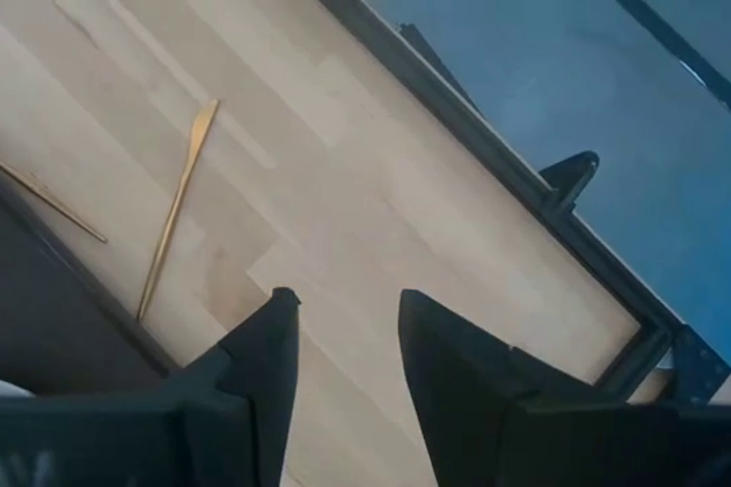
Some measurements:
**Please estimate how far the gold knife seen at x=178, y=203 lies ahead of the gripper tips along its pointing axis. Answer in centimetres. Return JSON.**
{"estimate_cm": 28.9}

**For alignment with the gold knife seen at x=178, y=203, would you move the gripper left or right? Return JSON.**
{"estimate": "left"}

